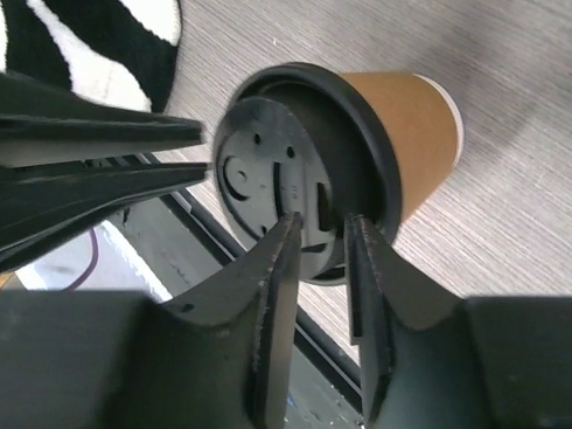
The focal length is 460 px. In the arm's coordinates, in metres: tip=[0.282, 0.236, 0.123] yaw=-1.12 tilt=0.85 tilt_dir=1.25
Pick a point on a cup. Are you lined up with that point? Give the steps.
Cup: at (315, 143)
Spot straight below the gripper: (326, 226)
Error right in the picture ≈ -0.004 m
Error up in the picture ≈ 0.028 m
Picture right, in the arm's axes = (cos(yaw), sin(yaw)) = (cos(-1.12), sin(-1.12)) = (0.436, -0.900)
Picture up, in the arm's axes = (-sin(yaw), cos(yaw)) = (0.900, 0.436)
Move = error right · picture right + error up · picture up = -0.004 · (0.436, -0.900) + 0.028 · (0.900, 0.436) = (0.023, 0.016) m
Goal = tip + move = (0.282, 0.236) + (0.023, 0.016) = (0.305, 0.252) m
Distance to move = √(0.023² + 0.016²) = 0.028 m
Lined up (within 0.02 m)? 0.028 ≥ 0.02, so no
